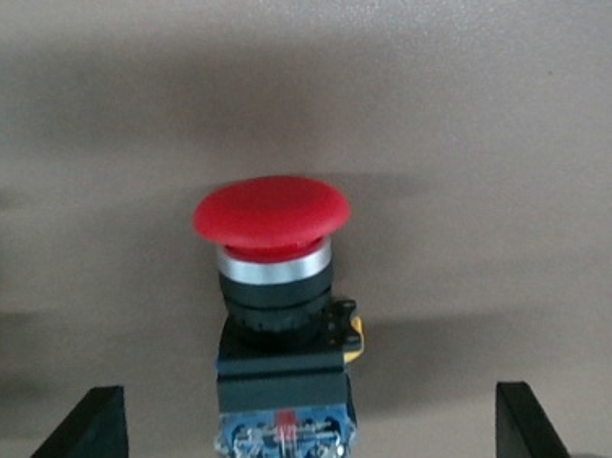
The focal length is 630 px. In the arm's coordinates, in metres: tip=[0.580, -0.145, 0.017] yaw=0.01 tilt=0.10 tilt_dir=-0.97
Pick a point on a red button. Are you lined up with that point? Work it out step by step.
Red button: pixel (273, 320)
Going straight down, the gripper lands at: (311, 395)
Offset right in the picture ≈ -0.009 m
Offset up in the picture ≈ 0.022 m
Picture right, in the arm's axes = (cos(yaw), sin(yaw)) = (cos(0.01), sin(0.01)) = (1.000, 0.010)
Picture up, in the arm's axes = (-sin(yaw), cos(yaw)) = (-0.010, 1.000)
Move = offset right · picture right + offset up · picture up = -0.009 · (1.000, 0.010) + 0.022 · (-0.010, 1.000) = (-0.009, 0.022) m
Target = tip + move = (0.580, -0.145) + (-0.009, 0.022) = (0.571, -0.123) m
Distance to move = √((-0.009)² + 0.022²) = 0.024 m
Lined up (within 0.02 m)? 0.024 ≥ 0.02, so no
